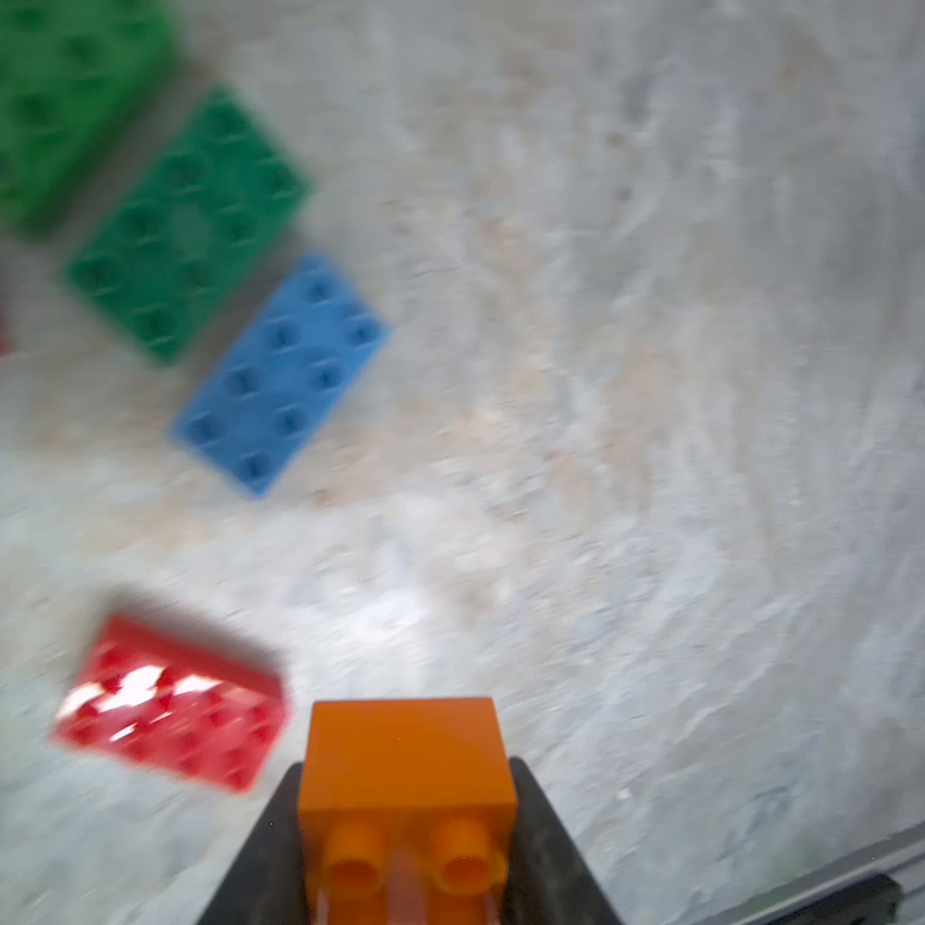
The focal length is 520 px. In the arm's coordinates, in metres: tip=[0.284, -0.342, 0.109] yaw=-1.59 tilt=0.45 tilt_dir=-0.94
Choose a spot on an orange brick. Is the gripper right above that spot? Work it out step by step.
Orange brick: pixel (407, 751)
Spot straight below the gripper: (409, 777)
Offset right in the image ≈ -0.006 m
Offset up in the image ≈ 0.017 m
Image right, in the arm's axes = (cos(yaw), sin(yaw)) = (cos(-1.59), sin(-1.59)) = (-0.019, -1.000)
Image up, in the arm's axes = (-sin(yaw), cos(yaw)) = (1.000, -0.019)
Move = offset right * image right + offset up * image up = -0.006 * (-0.019, -1.000) + 0.017 * (1.000, -0.019) = (0.017, 0.006) m
New position = tip + move = (0.284, -0.342) + (0.017, 0.006) = (0.301, -0.336) m
Length of the move = sqrt(0.017^2 + 0.006^2) = 0.018 m
Lined up (within 0.02 m)? 0.018 < 0.02, so yes
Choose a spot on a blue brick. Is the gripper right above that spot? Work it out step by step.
Blue brick: pixel (281, 373)
Spot straight below the gripper: (409, 777)
Offset right in the image ≈ -0.010 m
Offset up in the image ≈ 0.068 m
Image right, in the arm's axes = (cos(yaw), sin(yaw)) = (cos(-1.59), sin(-1.59)) = (-0.019, -1.000)
Image up, in the arm's axes = (-sin(yaw), cos(yaw)) = (1.000, -0.019)
Move = offset right * image right + offset up * image up = -0.010 * (-0.019, -1.000) + 0.068 * (1.000, -0.019) = (0.068, 0.009) m
New position = tip + move = (0.284, -0.342) + (0.068, 0.009) = (0.352, -0.333) m
Length of the move = sqrt(0.068^2 + 0.009^2) = 0.069 m
Lined up (within 0.02 m)? 0.069 >= 0.02, so no
